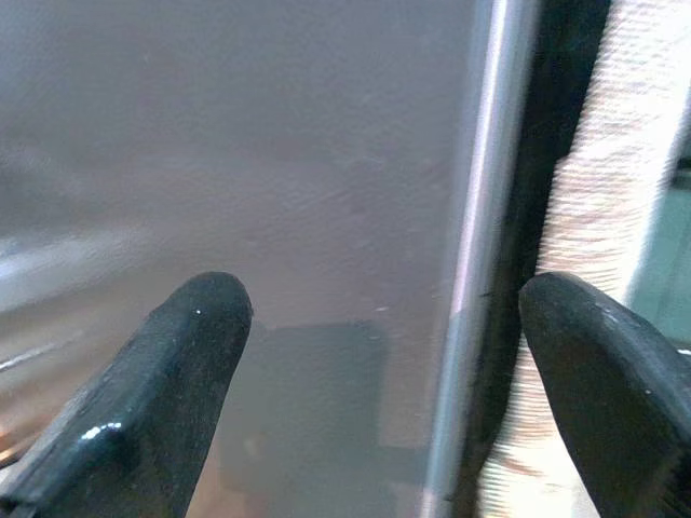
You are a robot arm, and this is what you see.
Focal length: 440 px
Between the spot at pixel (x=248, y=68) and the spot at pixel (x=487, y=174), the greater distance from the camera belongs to the spot at pixel (x=248, y=68).
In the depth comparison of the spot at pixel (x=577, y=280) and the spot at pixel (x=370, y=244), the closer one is the spot at pixel (x=577, y=280).
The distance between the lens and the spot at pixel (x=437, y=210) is 5.3 inches.
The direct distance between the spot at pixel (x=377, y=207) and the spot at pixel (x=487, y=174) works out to 1.4 inches.
